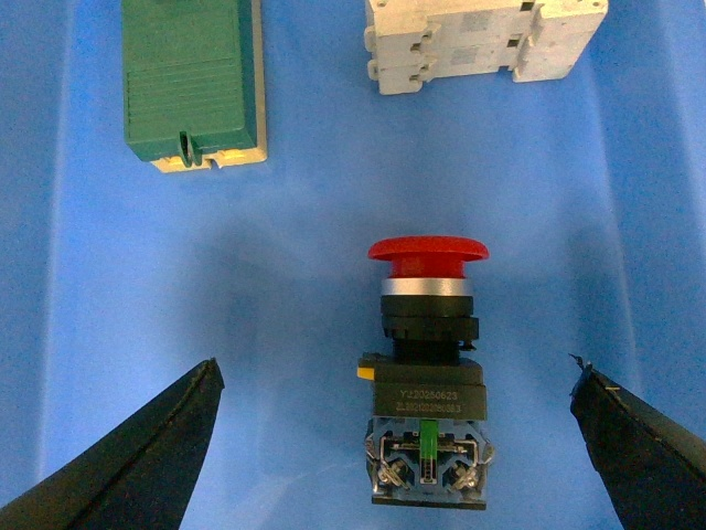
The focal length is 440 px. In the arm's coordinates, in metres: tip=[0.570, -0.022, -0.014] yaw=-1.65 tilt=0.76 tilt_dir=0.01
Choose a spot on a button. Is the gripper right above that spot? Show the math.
Button: pixel (424, 385)
Going straight down, the gripper lands at: (389, 366)
Gap right in the picture ≈ 0.010 m
Gap up in the picture ≈ -0.005 m
Picture right, in the arm's axes = (cos(yaw), sin(yaw)) = (cos(-1.65), sin(-1.65)) = (-0.079, -0.997)
Picture up, in the arm's axes = (-sin(yaw), cos(yaw)) = (0.997, -0.079)
Move = gap right × picture right + gap up × picture up = 0.010 × (-0.079, -0.997) + (-0.005) × (0.997, -0.079) = (-0.006, -0.010) m
Target = tip + move = (0.570, -0.022) + (-0.006, -0.010) = (0.564, -0.032) m
Length of the move = √((-0.006)² + (-0.010)²) = 0.012 m
Lined up (within 0.02 m)? 0.012 < 0.02, so yes
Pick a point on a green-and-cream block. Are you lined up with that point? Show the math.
Green-and-cream block: pixel (193, 82)
Going straight down, the gripper lands at: (389, 366)
Gap right in the picture ≈ -0.067 m
Gap up in the picture ≈ 0.096 m
Picture right, in the arm's axes = (cos(yaw), sin(yaw)) = (cos(-1.65), sin(-1.65)) = (-0.079, -0.997)
Picture up, in the arm's axes = (-sin(yaw), cos(yaw)) = (0.997, -0.079)
Move = gap right × picture right + gap up × picture up = -0.067 × (-0.079, -0.997) + 0.096 × (0.997, -0.079) = (0.101, 0.059) m
Target = tip + move = (0.570, -0.022) + (0.101, 0.059) = (0.671, 0.037) m
Length of the move = √(0.101² + 0.059²) = 0.117 m
Lined up (within 0.02 m)? 0.117 ≥ 0.02, so no
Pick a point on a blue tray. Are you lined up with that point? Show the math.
Blue tray: pixel (89, 277)
Going straight down, the gripper lands at: (389, 366)
Gap right in the picture ≈ -0.118 m
Gap up in the picture ≈ 0.034 m
Picture right, in the arm's axes = (cos(yaw), sin(yaw)) = (cos(-1.65), sin(-1.65)) = (-0.079, -0.997)
Picture up, in the arm's axes = (-sin(yaw), cos(yaw)) = (0.997, -0.079)
Move = gap right × picture right + gap up × picture up = -0.118 × (-0.079, -0.997) + 0.034 × (0.997, -0.079) = (0.043, 0.115) m
Target = tip + move = (0.570, -0.022) + (0.043, 0.115) = (0.613, 0.093) m
Length of the move = √(0.043² + 0.115²) = 0.123 m
Lined up (within 0.02 m)? 0.123 ≥ 0.02, so no
